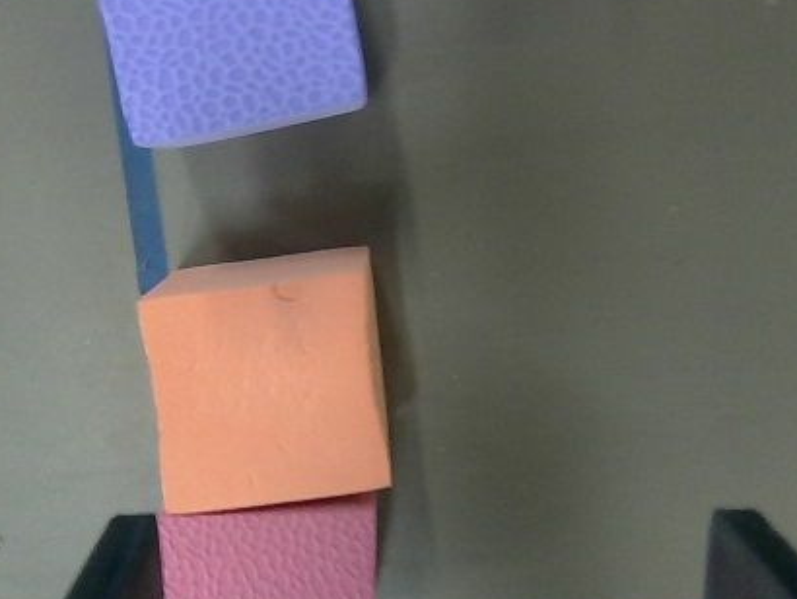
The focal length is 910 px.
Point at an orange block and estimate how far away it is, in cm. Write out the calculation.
Position in the image: (263, 347)
Endpoints: (155, 395), (380, 367)
Size in the image = √((380 - 155)² + (395 - 367)²) = 227 px
Real size ≈ 5.9 cm
Depth = focal length · real size / size in the image = 910 · 5.9 / 227 = 23.7 cm
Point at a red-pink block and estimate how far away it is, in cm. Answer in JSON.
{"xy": [267, 584], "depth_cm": 24.9}
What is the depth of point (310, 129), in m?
0.282
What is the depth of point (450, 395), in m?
0.300
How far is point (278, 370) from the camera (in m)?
0.236
